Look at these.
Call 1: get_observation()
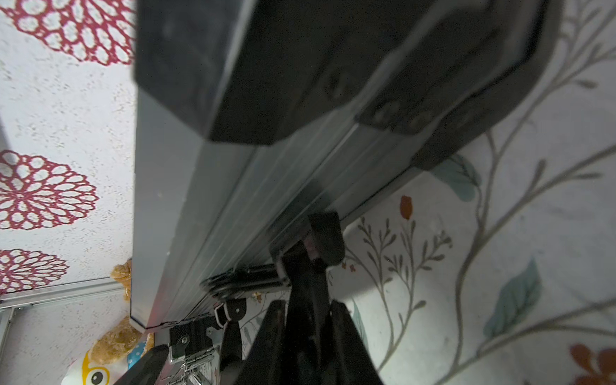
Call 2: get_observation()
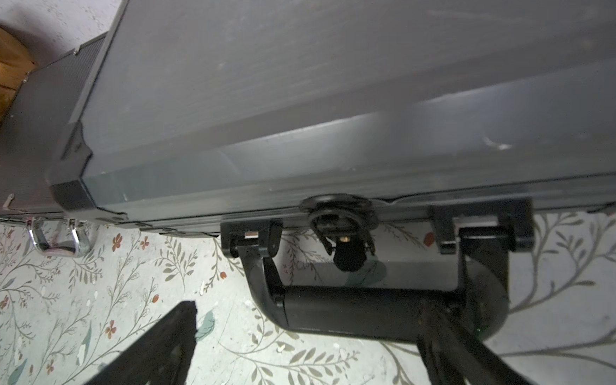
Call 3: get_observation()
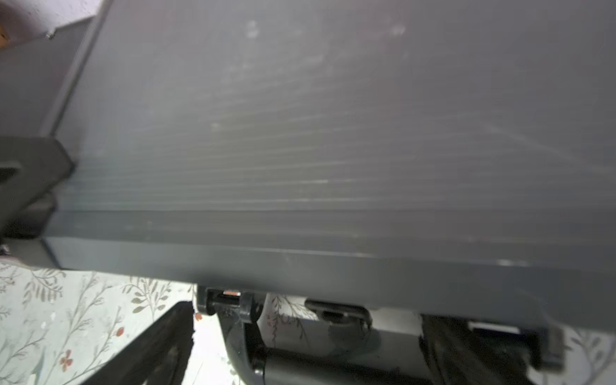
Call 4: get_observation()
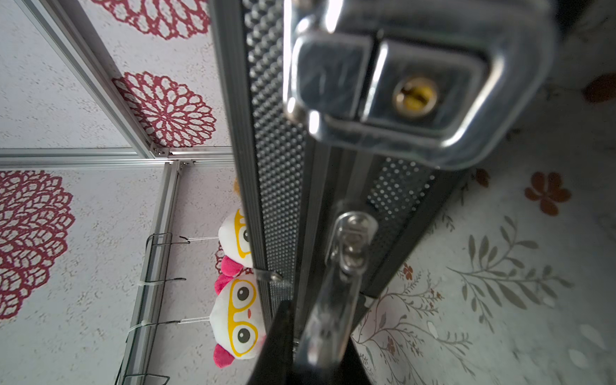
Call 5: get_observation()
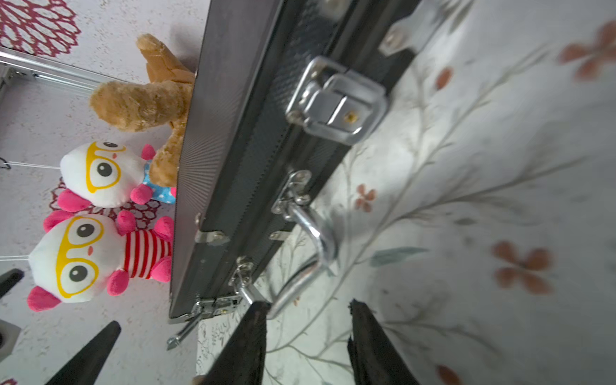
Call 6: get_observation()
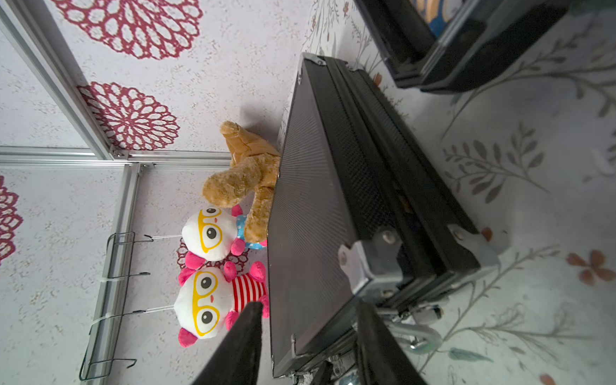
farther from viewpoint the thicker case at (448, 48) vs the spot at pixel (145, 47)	spot at pixel (145, 47)
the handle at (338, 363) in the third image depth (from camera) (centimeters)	12.7
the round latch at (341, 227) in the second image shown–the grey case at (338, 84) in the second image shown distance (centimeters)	5.8
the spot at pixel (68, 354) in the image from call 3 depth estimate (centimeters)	20.4
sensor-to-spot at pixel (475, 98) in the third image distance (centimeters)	6.0
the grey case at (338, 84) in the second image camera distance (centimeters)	7.9
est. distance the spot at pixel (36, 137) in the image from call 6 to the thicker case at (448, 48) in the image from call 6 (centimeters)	80.5
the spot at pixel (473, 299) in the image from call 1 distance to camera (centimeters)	8.8
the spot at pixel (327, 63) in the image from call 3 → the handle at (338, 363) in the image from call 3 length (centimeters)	13.4
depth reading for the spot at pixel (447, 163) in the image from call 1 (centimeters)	9.5
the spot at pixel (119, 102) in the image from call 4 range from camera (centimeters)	44.1
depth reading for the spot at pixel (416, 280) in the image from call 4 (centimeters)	20.0
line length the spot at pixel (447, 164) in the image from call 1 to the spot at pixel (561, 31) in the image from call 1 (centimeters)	4.7
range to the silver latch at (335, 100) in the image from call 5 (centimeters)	9.2
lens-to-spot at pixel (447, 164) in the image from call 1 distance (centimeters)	9.5
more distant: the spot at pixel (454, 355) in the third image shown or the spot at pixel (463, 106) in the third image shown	spot at pixel (454, 355) in the third image shown
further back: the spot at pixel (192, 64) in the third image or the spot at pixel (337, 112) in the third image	spot at pixel (192, 64) in the third image
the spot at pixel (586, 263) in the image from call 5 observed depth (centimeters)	5.8
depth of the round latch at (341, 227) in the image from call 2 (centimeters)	10.9
